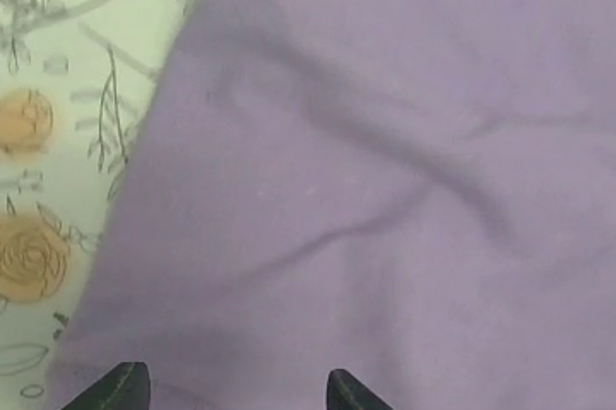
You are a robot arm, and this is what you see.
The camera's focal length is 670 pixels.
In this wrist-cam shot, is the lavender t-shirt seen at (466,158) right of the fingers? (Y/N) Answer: Y.
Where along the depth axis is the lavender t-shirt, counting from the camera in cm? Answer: 20
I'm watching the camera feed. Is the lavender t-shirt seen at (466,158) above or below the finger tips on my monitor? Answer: Above.
